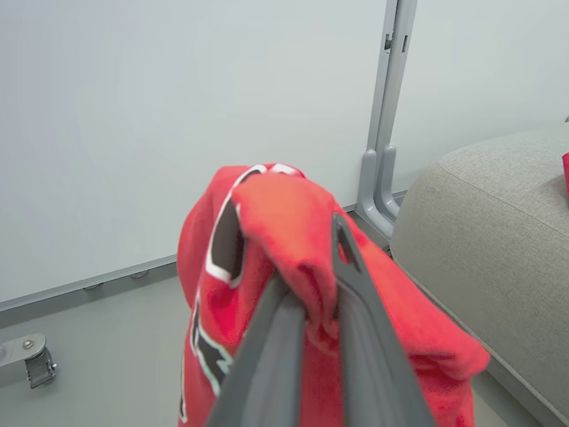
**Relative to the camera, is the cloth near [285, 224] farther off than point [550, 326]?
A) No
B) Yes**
A

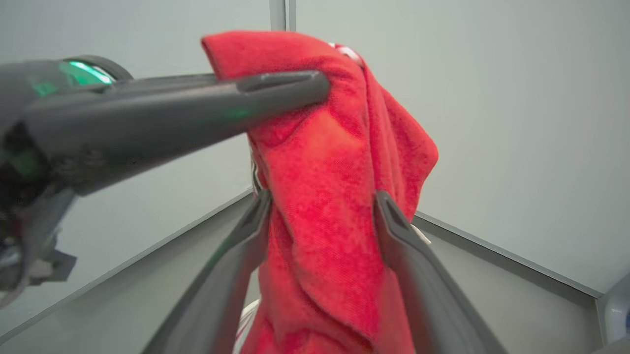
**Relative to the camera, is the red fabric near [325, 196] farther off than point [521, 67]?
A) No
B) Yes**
A

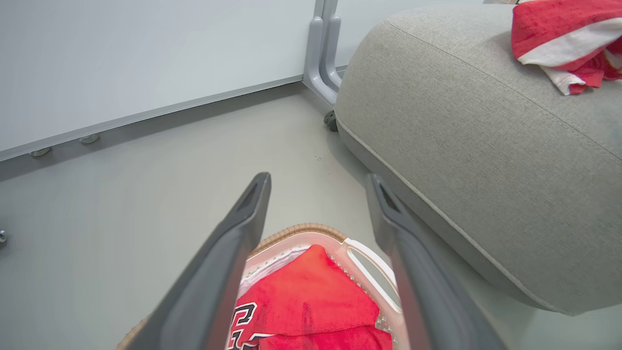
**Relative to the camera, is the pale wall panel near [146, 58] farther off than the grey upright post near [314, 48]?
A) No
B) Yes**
A

